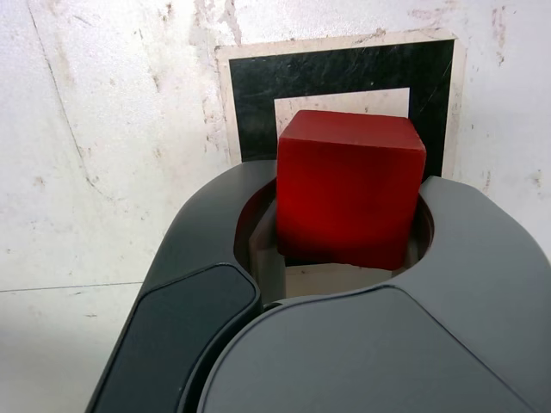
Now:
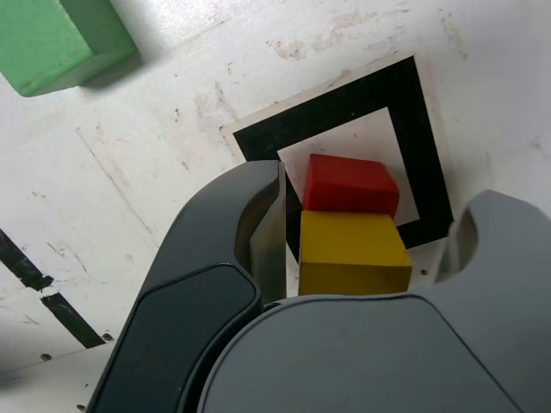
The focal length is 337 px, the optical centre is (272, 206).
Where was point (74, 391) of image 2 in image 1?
out of view
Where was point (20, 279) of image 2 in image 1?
out of view
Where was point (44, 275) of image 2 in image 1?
out of view
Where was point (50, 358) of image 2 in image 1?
out of view
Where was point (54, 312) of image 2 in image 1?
out of view
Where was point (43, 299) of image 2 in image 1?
out of view
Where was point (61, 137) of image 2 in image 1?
out of view
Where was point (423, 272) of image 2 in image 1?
hidden
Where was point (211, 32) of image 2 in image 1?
out of view
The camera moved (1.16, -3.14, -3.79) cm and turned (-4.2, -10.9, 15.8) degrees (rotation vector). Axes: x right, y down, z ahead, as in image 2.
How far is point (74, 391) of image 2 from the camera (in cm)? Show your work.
Match in image 1: out of view, so can't triangulate
Depth by eye ≈ 29.6 cm
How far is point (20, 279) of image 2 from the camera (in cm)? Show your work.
Match in image 1: out of view, so can't triangulate
Depth by eye ≈ 24.0 cm
